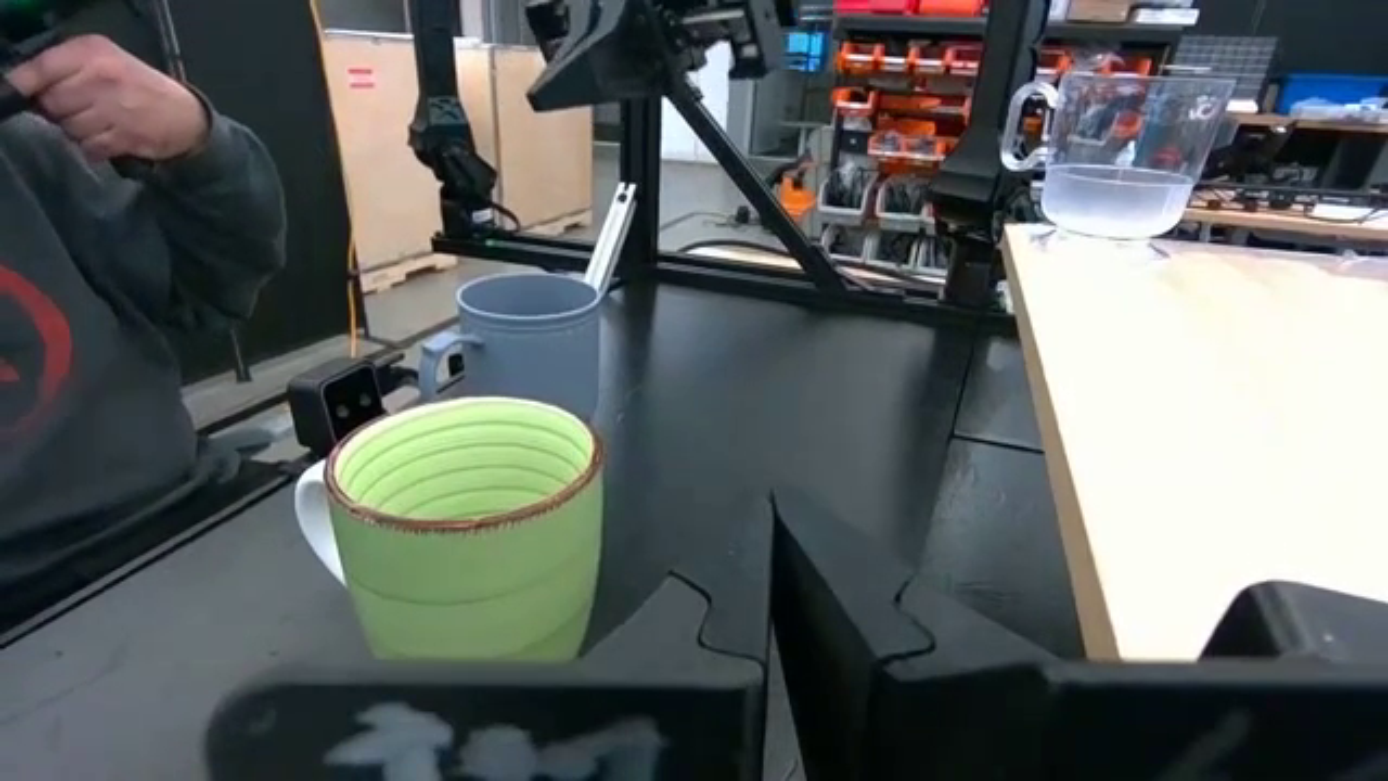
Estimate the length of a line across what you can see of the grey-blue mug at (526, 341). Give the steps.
Actual size: about 9.4 cm
Edges: (449, 331), (600, 351)
Apparent size = sqrt((600 - 449)^2 + (351 - 331)^2) = 152 px
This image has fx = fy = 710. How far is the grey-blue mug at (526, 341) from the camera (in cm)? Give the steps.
Distance from the camera = focal length * actual size / apparent size = 710 * 9.4 / 152 = 43.9 cm
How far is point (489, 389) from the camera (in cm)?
43.6
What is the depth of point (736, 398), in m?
0.571
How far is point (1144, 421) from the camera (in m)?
0.218
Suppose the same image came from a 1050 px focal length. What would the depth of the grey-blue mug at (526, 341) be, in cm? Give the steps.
Distance from the camera = focal length * actual size / apparent size = 1050 * 9.4 / 152 = 64.9 cm
